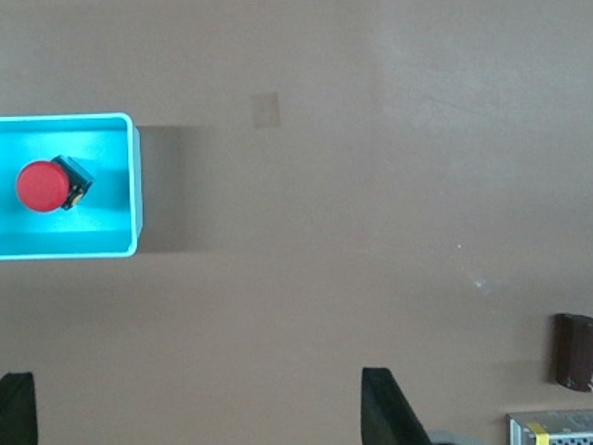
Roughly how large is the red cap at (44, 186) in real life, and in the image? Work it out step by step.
Real size ~ 3.7 cm
Opposite edges: (17, 186), (69, 186)
Size in pixels = 69 - 17 = 52 px
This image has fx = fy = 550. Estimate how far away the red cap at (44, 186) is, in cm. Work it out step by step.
Distance from the camera = focal length * real size / size in pixels = 550 * 3.7 / 52 = 39.1 cm
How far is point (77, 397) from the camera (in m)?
0.494
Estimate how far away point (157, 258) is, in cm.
48.8
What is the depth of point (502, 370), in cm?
49.6
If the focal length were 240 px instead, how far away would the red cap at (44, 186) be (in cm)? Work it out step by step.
Distance from the camera = focal length * real size / size in pixels = 240 * 3.7 / 52 = 17.1 cm
